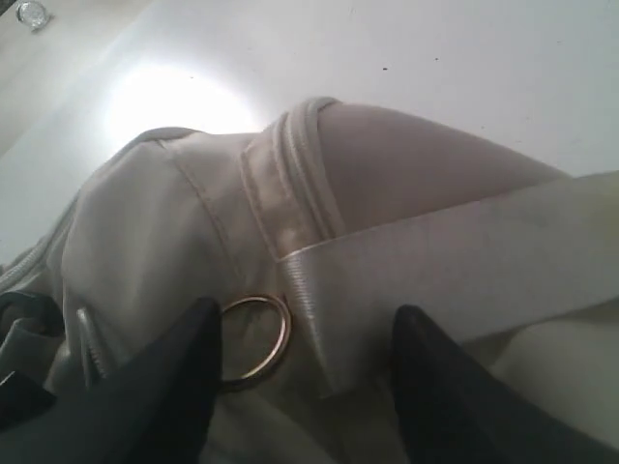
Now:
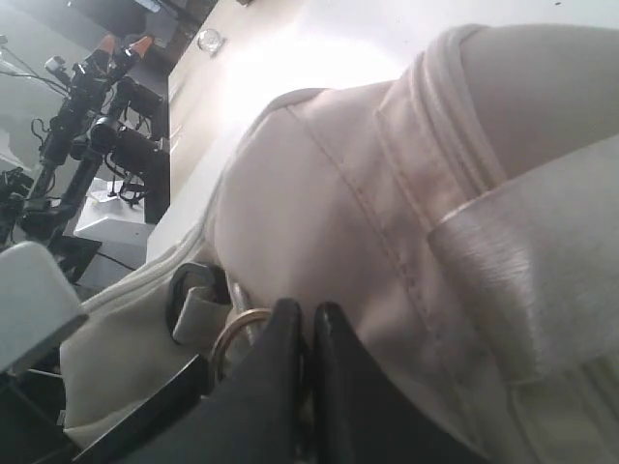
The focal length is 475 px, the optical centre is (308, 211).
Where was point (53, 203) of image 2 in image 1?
out of view
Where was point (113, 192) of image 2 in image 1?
out of view
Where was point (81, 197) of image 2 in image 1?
out of view
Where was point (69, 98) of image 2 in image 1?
out of view
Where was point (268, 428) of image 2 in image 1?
on the gripper
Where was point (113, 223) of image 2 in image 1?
out of view
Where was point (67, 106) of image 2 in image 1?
out of view
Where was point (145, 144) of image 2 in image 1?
out of view
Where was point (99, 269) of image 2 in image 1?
out of view
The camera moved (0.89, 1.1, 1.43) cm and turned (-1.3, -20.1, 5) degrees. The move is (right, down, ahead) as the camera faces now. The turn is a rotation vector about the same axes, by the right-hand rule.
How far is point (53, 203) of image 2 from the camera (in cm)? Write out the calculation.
Same point in image 1: out of view, so can't triangulate
Depth by eye ≈ 121.9 cm
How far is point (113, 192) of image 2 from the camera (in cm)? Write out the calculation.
Same point in image 1: out of view, so can't triangulate
Depth by eye ≈ 145.7 cm
